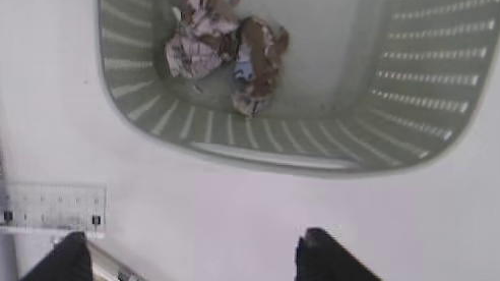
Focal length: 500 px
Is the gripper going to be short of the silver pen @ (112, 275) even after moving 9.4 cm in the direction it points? Yes.
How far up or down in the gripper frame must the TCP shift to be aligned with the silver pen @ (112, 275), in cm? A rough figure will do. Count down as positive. 11
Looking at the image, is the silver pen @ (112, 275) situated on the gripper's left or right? left
